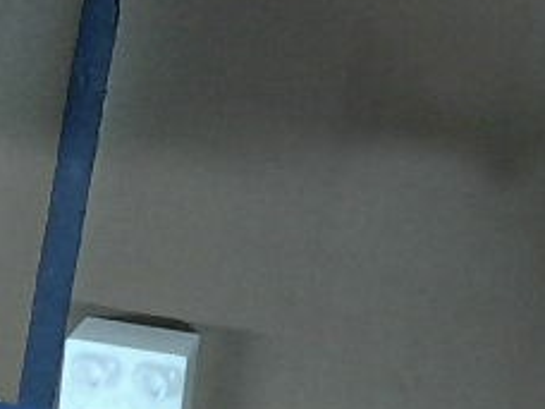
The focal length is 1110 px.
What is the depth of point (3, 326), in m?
0.31
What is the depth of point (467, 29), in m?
0.28
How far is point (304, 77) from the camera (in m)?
0.29
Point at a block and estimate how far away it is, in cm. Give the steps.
Pixel: (125, 383)
Opposite edges: (60, 385), (190, 403)
Size in the image = √((190 − 60)² + (403 − 385)²) = 131 px
Real size ≈ 3.4 cm
Depth = focal length × real size / size in the image = 1110 × 3.4 / 131 = 28.8 cm
